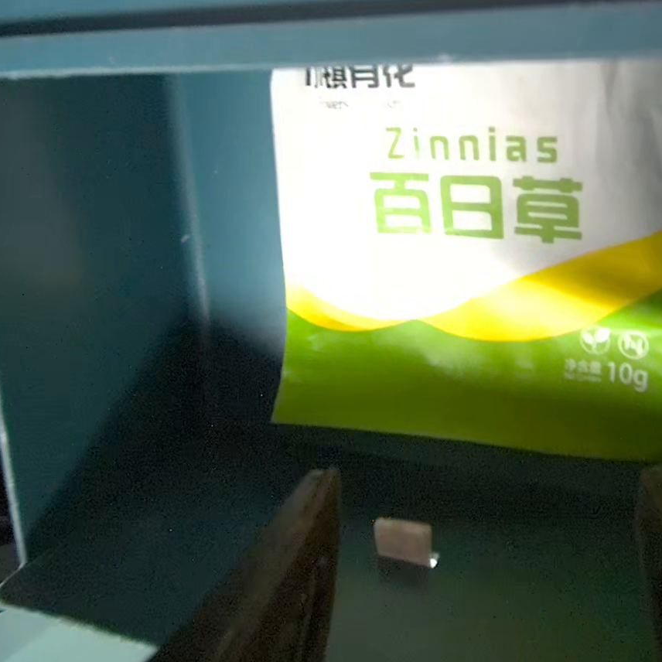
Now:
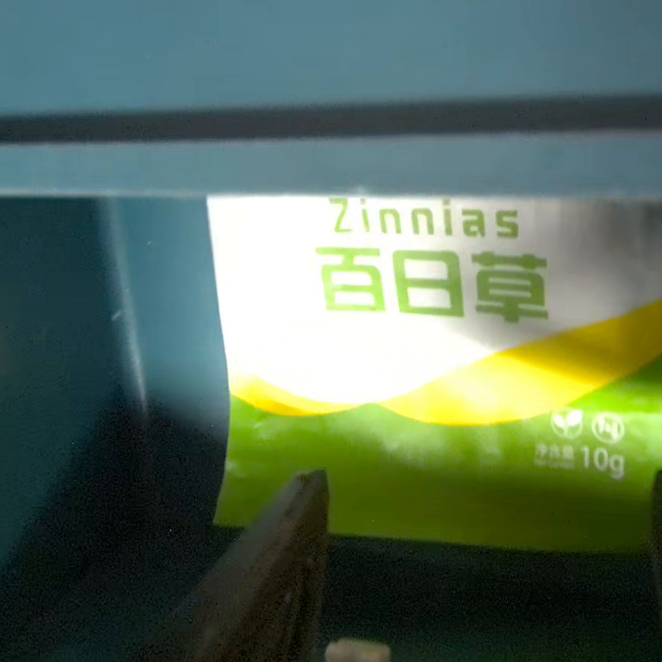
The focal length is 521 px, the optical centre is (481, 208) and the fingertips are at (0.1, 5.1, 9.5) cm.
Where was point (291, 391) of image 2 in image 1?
[342, 308]
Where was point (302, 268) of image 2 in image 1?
[357, 192]
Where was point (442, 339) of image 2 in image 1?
[482, 258]
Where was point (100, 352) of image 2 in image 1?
[172, 270]
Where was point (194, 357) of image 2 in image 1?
[254, 280]
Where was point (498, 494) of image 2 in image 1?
[531, 404]
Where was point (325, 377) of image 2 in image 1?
[373, 294]
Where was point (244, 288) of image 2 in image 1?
[304, 210]
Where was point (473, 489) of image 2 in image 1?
[508, 399]
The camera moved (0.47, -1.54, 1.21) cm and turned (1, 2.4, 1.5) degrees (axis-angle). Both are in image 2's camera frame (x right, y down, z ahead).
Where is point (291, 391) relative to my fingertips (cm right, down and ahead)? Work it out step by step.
In image 1: (342, 308)
Lens distortion: small
With the camera's turn undone = (342, 308) rotated by (-1, -2.4, -1.5) degrees = (321, 323)
Parallax in y = 323 - 391 = -68 px
Pixels from centre = 323 - 208 = 115 px
Depth = (focal length · move down - pixels from centre · move ahead) / parallax = (521 · (-1.54) - 115 · 1.21) / (-68) = (-802.34 - 139.15) / (-68) = -941.49 / (-68) = 13.8 cm
Right of the camera ≈ -5.0 cm
Down from the camera ≈ 4.5 cm
Offset = (right, down, depth) - fingertips = (-5.0, 4.5, 13.8) - (0.1, 5.1, 9.5) = (-5.1, -0.6, 4.3) cm
Is that point where the fingertips would close? no
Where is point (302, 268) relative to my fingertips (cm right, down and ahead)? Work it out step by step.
In image 1: (357, 192)
Lens distortion: small
With the camera's turn undone = (357, 192) rotated by (-1, -2.4, -1.5) degrees = (333, 205)
Parallax in y = 205 - 268 = -63 px
Pixels from centre = 205 - 208 = -3 px
Depth = (focal length · move down - pixels from centre · move ahead) / parallax = (521 · (-1.54) - (-3) · 1.21) / (-63) = (-802.34 - (-3.63)) / (-63) = -798.71 / (-63) = 12.7 cm
Right of the camera = (x - centre x) · depth / focal length = (302 - 481) · 12.7 / 521 = -4.4 cm
Down from the camera = (y - centre y) · depth / focal length = (268 - 208) · 12.7 / 521 = 1.5 cm
Offset = (right, down, depth) - fingertips = (-4.4, 1.5, 12.7) - (0.1, 5.1, 9.5) = (-4.5, -3.6, 3.2) cm
Is that point where the fingertips would close? no
